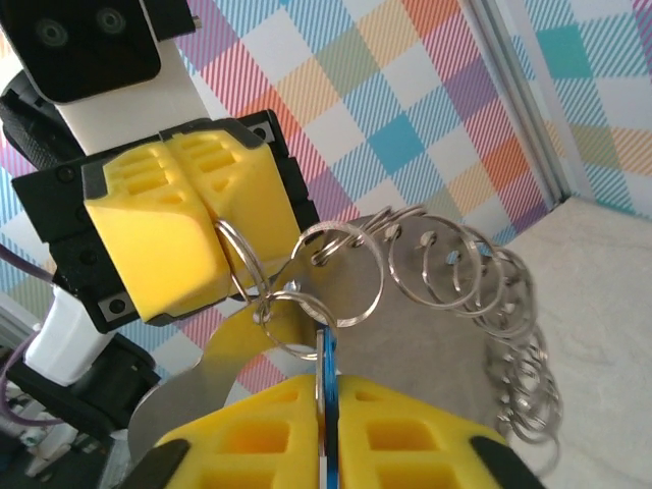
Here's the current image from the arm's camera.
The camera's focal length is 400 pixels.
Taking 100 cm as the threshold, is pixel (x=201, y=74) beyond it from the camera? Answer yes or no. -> no
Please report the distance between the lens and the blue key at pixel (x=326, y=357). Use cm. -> 8.4 cm
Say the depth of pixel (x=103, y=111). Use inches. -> 5.8 in
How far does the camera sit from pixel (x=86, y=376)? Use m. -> 0.428 m
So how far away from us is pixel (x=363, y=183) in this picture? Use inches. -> 30.6 in
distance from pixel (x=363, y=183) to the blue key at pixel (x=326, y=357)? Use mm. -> 713 mm
